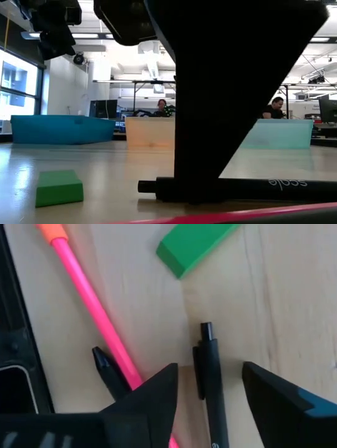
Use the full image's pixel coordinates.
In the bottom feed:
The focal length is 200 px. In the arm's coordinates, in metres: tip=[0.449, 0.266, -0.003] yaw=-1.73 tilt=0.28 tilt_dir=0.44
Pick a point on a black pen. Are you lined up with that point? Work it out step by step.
Black pen: at (211, 387)
Spot straight below the gripper: (215, 370)
Error right in the picture ≈ -0.001 m
Error up in the picture ≈ -0.005 m
Picture right, in the arm's axes = (cos(yaw), sin(yaw)) = (cos(-1.73), sin(-1.73)) = (-0.159, -0.987)
Picture up, in the arm's axes = (-sin(yaw), cos(yaw)) = (0.987, -0.159)
Move = error right × picture right + error up × picture up = -0.001 × (-0.159, -0.987) + (-0.005) × (0.987, -0.159) = (-0.005, 0.002) m
New position = tip + move = (0.449, 0.266) + (-0.005, 0.002) = (0.444, 0.268) m
Distance to move = √((-0.005)² + 0.002²) = 0.005 m
Lined up (within 0.02 m)? 0.005 < 0.02, so yes
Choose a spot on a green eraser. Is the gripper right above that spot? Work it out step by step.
Green eraser: at (194, 242)
Spot straight below the gripper: (215, 370)
Error right in the picture ≈ -0.010 m
Error up in the picture ≈ 0.064 m
Picture right, in the arm's axes = (cos(yaw), sin(yaw)) = (cos(-1.73), sin(-1.73)) = (-0.159, -0.987)
Picture up, in the arm's axes = (-sin(yaw), cos(yaw)) = (0.987, -0.159)
Move = error right × picture right + error up × picture up = -0.010 × (-0.159, -0.987) + 0.064 × (0.987, -0.159) = (0.065, 0.000) m
New position = tip + move = (0.449, 0.266) + (0.065, 0.000) = (0.514, 0.266) m
Distance to move = √(0.065² + 0.000²) = 0.065 m
Lined up (within 0.02 m)? 0.065 ≥ 0.02, so no
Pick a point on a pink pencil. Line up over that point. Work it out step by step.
Pink pencil: at (91, 298)
Spot straight below the gripper: (215, 370)
Error right in the picture ≈ -0.063 m
Error up in the picture ≈ 0.039 m
Picture right, in the arm's axes = (cos(yaw), sin(yaw)) = (cos(-1.73), sin(-1.73)) = (-0.159, -0.987)
Picture up, in the arm's axes = (-sin(yaw), cos(yaw)) = (0.987, -0.159)
Move = error right × picture right + error up × picture up = -0.063 × (-0.159, -0.987) + 0.039 × (0.987, -0.159) = (0.049, 0.056) m
New position = tip + move = (0.449, 0.266) + (0.049, 0.056) = (0.498, 0.322) m
Distance to move = √(0.049² + 0.056²) = 0.074 m
Lined up already (within 0.02 m)? 0.074 ≥ 0.02, so no
